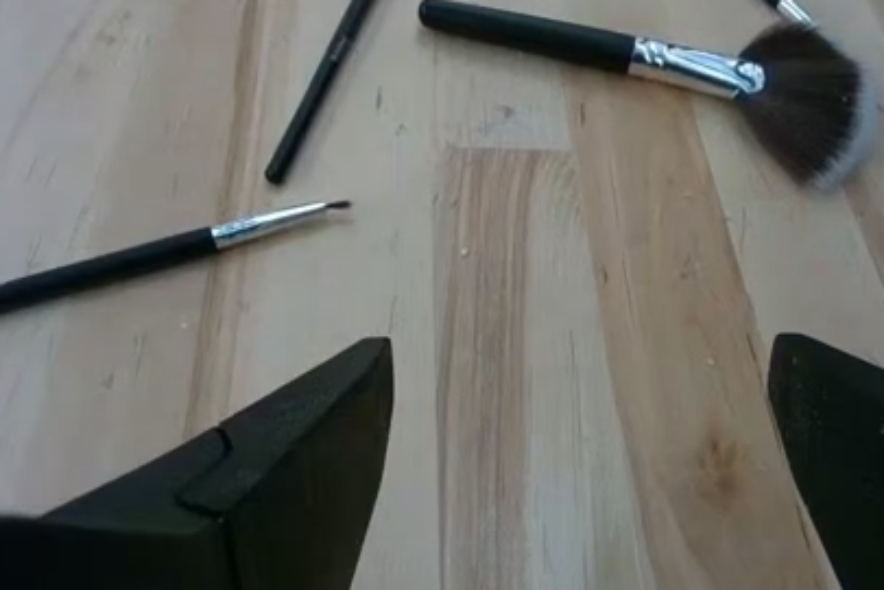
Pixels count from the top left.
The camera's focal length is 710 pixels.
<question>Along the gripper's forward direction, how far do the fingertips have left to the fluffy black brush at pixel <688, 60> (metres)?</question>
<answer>Roughly 0.137 m ahead of the tips.</answer>
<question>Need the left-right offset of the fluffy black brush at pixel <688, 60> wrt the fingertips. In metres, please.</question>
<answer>Should be 0.044 m right.</answer>
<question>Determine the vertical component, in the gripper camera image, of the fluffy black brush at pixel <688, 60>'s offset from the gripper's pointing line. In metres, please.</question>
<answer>Go 0.032 m up.</answer>
